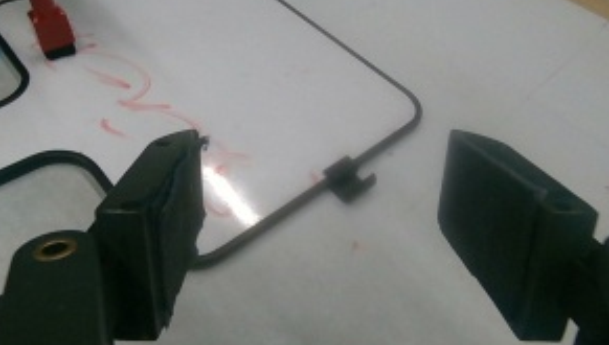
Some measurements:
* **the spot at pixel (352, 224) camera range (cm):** 19.6
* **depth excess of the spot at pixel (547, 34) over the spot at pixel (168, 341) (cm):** 17.6
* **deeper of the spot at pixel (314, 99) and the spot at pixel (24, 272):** spot at pixel (314, 99)
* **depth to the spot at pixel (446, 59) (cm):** 28.8
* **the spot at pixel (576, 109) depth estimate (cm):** 27.7
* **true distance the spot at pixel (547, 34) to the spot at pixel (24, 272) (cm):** 36.0
